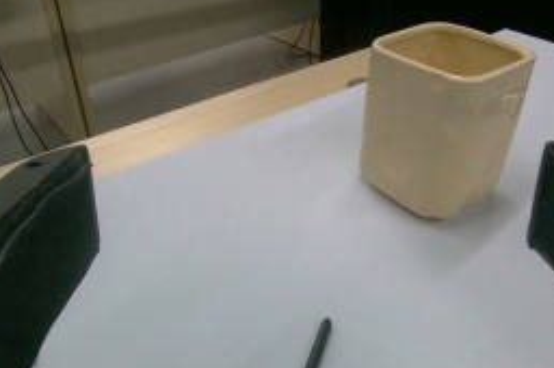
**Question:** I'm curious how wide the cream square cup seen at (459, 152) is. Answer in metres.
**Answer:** 0.098 metres

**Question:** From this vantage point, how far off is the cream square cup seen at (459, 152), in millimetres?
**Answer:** 279 millimetres

